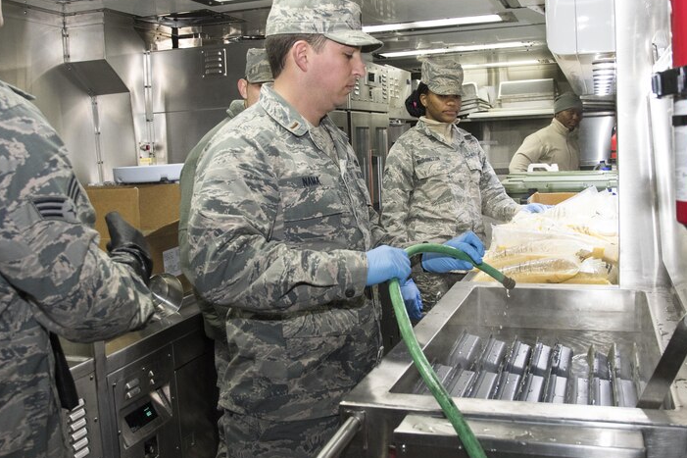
The food in plastic bag at 560,242 lies at roughly 2.26 m from the camera.
